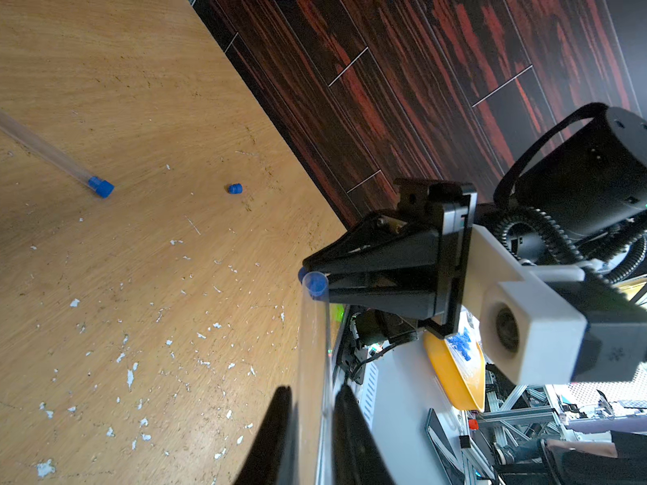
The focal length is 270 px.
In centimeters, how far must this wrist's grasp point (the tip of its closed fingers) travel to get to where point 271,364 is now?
31.9

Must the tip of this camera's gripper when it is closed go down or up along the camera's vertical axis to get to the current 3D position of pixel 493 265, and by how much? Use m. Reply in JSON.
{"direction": "up", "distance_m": 0.040}

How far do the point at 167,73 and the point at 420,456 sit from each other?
846 millimetres

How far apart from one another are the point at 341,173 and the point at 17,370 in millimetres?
666

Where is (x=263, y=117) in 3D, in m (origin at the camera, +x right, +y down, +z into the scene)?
(-0.146, -0.282, 0.655)

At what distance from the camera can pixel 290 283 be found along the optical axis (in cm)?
48.9

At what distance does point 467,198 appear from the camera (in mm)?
161

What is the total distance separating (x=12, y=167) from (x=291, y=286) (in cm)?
36.9

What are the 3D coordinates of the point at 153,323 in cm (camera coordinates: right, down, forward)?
(-18.3, 8.2, 28.0)

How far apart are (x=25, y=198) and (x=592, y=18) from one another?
2.769 ft

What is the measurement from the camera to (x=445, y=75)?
58.4 centimetres

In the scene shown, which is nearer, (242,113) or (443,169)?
(242,113)

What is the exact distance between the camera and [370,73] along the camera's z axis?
0.613m

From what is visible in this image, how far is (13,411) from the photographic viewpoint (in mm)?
183

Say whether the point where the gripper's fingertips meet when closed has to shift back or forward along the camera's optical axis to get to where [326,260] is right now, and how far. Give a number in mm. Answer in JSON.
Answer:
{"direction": "forward", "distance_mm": 73}

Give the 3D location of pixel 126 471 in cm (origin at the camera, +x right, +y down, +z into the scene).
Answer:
(-16.7, 18.1, 21.8)

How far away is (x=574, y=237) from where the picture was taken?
18.8 centimetres

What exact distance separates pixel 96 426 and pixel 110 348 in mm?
58

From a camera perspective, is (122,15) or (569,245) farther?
(122,15)

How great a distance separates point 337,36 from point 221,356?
2.069ft

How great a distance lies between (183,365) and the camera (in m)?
0.288

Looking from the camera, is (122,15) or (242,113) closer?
(122,15)

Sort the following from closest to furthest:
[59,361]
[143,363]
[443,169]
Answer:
[59,361], [143,363], [443,169]

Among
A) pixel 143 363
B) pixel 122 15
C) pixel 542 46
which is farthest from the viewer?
pixel 542 46

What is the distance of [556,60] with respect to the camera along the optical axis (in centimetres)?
53.4

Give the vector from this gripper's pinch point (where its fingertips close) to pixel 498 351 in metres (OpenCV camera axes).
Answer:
(0.084, -0.006, 0.033)

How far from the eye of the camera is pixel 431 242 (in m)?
0.160
